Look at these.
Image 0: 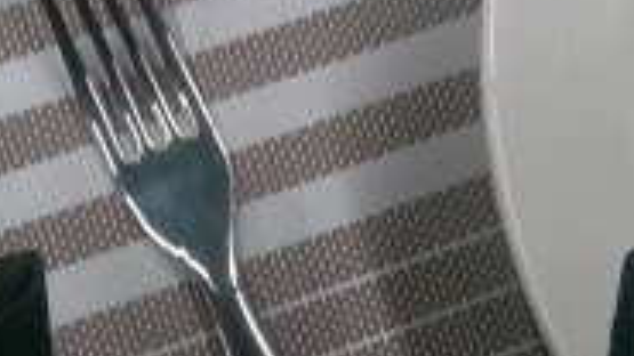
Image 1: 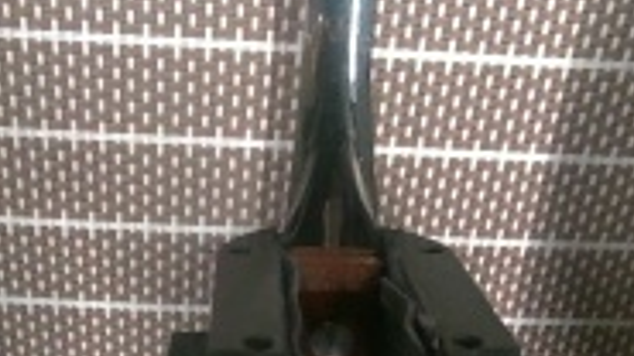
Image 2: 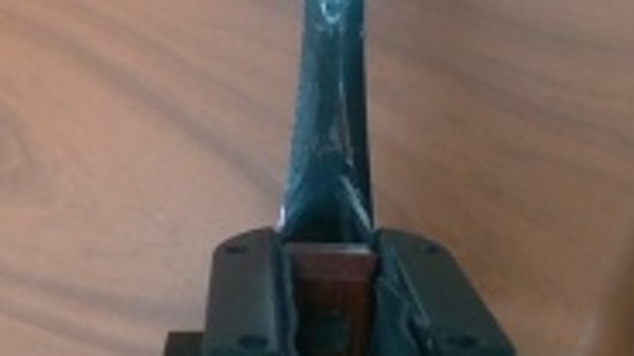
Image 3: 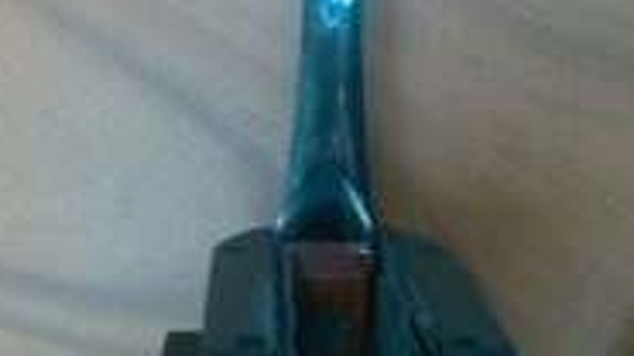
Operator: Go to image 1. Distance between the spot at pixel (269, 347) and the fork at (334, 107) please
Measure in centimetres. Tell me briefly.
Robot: Just about 3.0 cm.
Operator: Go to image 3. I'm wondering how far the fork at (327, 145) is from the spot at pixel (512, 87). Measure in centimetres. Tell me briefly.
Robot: 3.0 cm or so.
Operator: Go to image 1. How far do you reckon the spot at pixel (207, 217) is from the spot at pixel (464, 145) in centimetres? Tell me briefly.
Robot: ~3.6 cm
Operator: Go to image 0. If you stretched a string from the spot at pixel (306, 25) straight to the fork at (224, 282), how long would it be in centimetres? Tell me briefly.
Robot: Approximately 5.8 cm.
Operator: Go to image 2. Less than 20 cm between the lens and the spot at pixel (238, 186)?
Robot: Yes.
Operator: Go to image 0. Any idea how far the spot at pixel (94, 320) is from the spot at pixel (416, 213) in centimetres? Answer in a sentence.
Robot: I'd say 7.1 cm.
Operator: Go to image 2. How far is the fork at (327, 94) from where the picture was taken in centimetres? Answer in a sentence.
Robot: The depth is 8.9 cm.
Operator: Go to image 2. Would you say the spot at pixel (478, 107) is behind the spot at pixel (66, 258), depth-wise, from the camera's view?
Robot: No.
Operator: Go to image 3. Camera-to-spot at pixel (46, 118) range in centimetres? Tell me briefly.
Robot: About 11.9 cm.
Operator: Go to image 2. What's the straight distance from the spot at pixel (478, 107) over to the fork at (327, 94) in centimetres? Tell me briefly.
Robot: About 4.9 cm apart.
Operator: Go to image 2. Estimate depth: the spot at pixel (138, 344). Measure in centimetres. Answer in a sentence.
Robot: I'd say 15.0 cm.
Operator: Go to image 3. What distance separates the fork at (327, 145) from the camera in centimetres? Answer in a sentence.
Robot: The depth is 9.0 cm.
